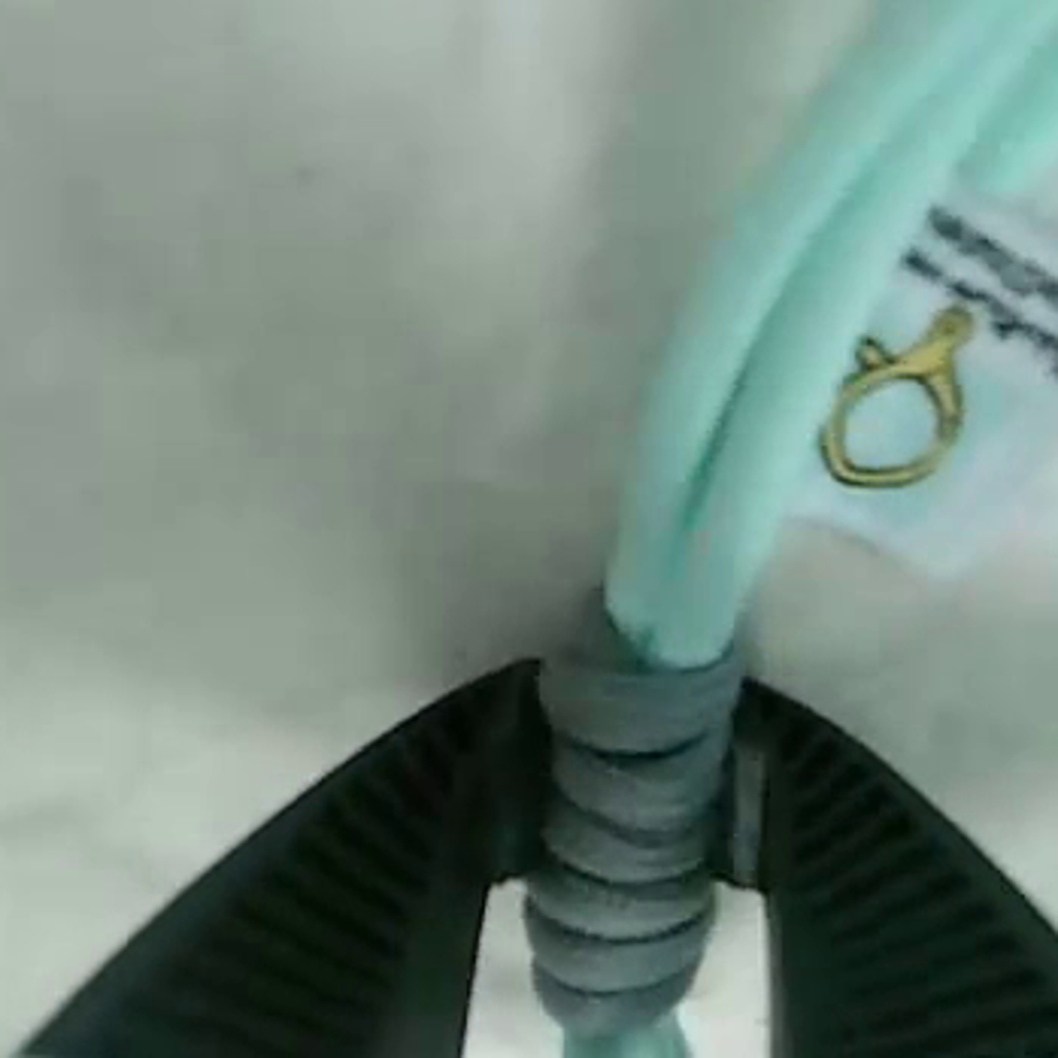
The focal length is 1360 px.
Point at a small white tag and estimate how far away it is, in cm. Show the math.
Pixel: (989, 344)
Endpoints: (875, 542), (1050, 241)
Apparent size = sqrt((1050 - 875)^2 + (542 - 241)^2) = 348 px
Physical size: about 3.1 cm
Distance from the camera = focal length * physical size / apparent size = 1360 * 3.1 / 348 = 12.1 cm
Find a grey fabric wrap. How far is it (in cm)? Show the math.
Pixel: (619, 907)
Endpoints: (548, 816), (711, 835)
Apparent size = sqrt((711 - 548)^2 + (835 - 816)^2) = 164 px
Physical size: about 1.5 cm
Distance from the camera = focal length * physical size / apparent size = 1360 * 1.5 / 164 = 12.4 cm
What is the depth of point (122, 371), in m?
0.120
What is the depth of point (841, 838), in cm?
10.7
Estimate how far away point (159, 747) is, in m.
0.134
